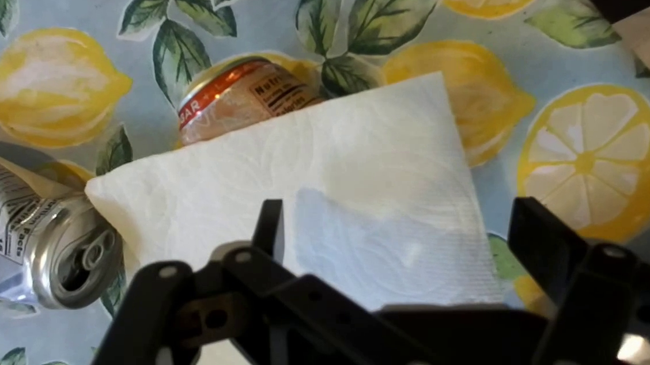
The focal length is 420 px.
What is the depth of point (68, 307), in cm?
20.7
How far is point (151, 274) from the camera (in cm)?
10.5
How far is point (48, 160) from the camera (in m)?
0.247
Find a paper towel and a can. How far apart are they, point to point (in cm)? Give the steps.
Paper towel: at (356, 158), depth ≈ 16.2 cm
Can: at (246, 92), depth ≈ 17.8 cm
Difference in the image plane ≈ 5.3 cm
Depth difference = 17.8 - 16.2 = 1.6 cm
Total distance = sqrt(difference in the image plane^2 + depth difference^2) = sqrt(5.3^2 + 1.6^2) = 5.5 cm
